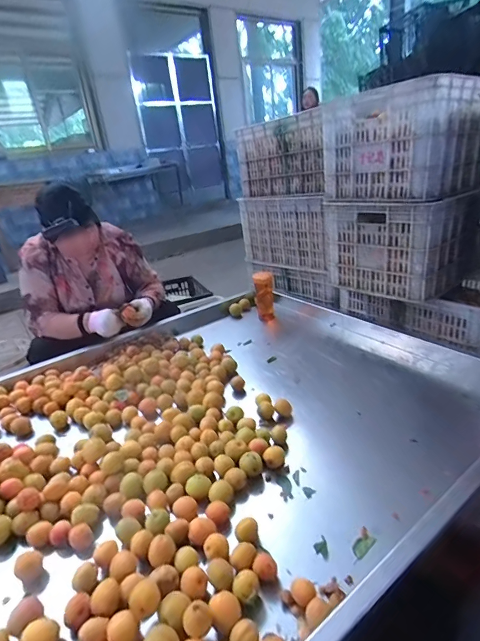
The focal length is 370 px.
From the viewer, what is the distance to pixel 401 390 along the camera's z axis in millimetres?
880

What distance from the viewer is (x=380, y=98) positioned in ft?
2.82

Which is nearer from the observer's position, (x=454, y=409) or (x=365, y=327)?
(x=454, y=409)

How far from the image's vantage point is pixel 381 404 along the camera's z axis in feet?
2.79

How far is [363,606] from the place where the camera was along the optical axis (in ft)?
1.50

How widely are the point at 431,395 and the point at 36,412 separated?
97.9 centimetres

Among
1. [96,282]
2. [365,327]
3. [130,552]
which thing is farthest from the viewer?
[96,282]

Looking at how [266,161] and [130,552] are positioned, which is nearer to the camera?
[130,552]

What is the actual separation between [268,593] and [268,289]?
0.93 metres

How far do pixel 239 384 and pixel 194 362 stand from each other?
169 millimetres

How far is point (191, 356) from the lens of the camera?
110.0 centimetres

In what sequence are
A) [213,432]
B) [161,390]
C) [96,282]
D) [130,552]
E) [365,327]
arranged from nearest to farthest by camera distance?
[130,552]
[213,432]
[161,390]
[365,327]
[96,282]

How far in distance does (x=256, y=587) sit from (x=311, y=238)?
1104 millimetres

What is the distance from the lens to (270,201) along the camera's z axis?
1.43 meters

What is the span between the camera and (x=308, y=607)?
480 millimetres

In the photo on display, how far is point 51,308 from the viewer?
129.3cm

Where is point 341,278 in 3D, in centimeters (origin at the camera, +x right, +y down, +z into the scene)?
(32.7, -13.5, 119.0)

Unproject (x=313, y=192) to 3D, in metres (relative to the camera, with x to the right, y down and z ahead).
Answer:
(0.256, -0.446, 1.284)

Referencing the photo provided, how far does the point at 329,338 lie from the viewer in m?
1.25

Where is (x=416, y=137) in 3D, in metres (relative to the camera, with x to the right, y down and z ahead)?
(0.407, -0.420, 0.848)

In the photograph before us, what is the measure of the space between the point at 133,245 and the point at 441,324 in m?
1.09

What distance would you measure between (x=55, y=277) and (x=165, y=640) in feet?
3.77

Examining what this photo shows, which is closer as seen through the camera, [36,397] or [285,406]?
[285,406]
